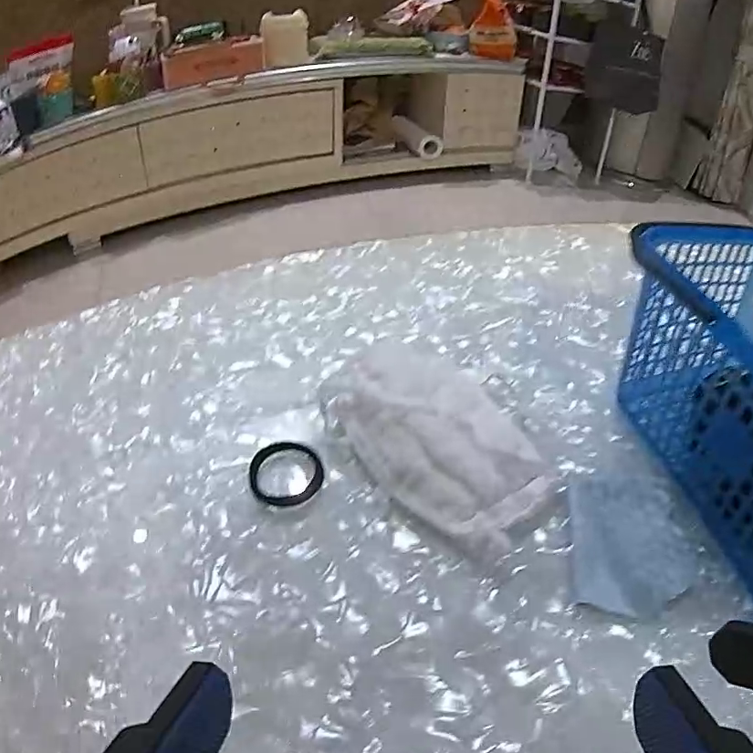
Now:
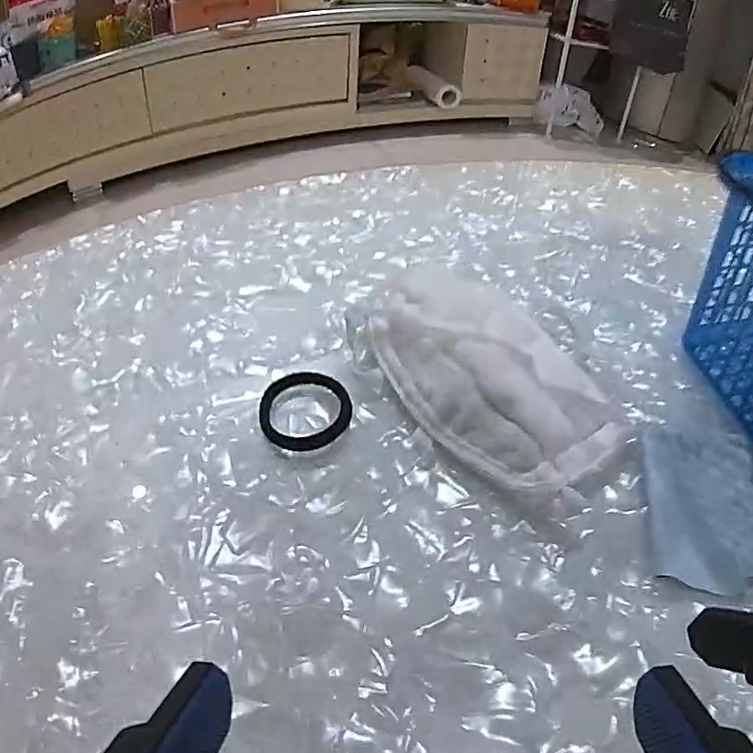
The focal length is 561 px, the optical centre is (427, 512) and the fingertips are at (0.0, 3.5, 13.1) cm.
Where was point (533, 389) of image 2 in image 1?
[472, 452]
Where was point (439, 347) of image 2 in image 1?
[394, 420]
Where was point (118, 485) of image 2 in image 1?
[134, 535]
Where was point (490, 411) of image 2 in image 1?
[436, 471]
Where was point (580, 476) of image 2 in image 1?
[512, 522]
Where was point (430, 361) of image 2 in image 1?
[387, 432]
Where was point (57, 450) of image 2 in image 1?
[81, 505]
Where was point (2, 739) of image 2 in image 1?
[39, 743]
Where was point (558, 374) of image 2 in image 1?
[495, 438]
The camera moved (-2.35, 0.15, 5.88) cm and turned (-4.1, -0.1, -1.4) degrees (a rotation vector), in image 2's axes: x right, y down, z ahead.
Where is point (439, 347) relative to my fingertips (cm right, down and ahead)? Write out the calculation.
In image 1: (394, 420)
Lens distortion: small
With the camera's turn undone = (394, 420) rotated by (4.1, 0.1, 1.4) degrees = (397, 377)
Shift in x = 397 - 439 = -42 px
Pixels from centre = 397 - 427 = -30 px
Depth = (focal length * move right - pixels from centre * move ahead) / shift = (561 * (-2.35) - (-30) * 5.88) / (-42) = (-1318.35 - (-176.4)) / (-42) = -1141.95 / (-42) = 27.2 cm
Right of the camera: about 0.6 cm
Down from the camera: about -8.3 cm
From the fingertips = (right, down, depth) - fingertips = (0.6, -8.3, 27.2) - (0.0, 3.5, 13.1) = (0.6, -11.8, 14.1) cm
Is that point where the fingertips would close? no
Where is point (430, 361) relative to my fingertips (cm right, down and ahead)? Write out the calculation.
In image 1: (387, 432)
Lens distortion: small
With the camera's turn undone = (387, 432) rotated by (4.1, 0.1, 1.4) degrees = (390, 390)
Shift in x = 390 - 430 = -40 px
Pixels from centre = 390 - 427 = -37 px
Depth = (focal length * move right - pixels from centre * move ahead) / shift = (561 * (-2.35) - (-37) * 5.88) / (-40) = (-1318.35 - (-217.56)) / (-40) = -1100.79 / (-40) = 27.5 cm
Right of the camera: about 0.1 cm
Down from the camera: about -7.6 cm
From the fingertips = (right, down, depth) - fingertips = (0.1, -7.6, 27.5) - (0.0, 3.5, 13.1) = (0.1, -11.1, 14.4) cm
Is that point where the fingertips would close? no
